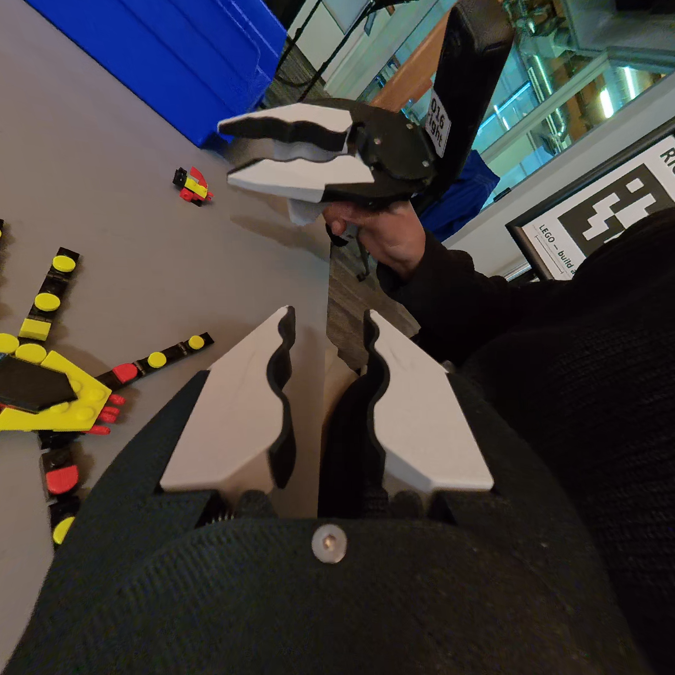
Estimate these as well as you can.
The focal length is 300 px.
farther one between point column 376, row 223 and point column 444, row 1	Point column 444, row 1
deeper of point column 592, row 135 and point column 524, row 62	Point column 524, row 62
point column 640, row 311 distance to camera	19.3 cm
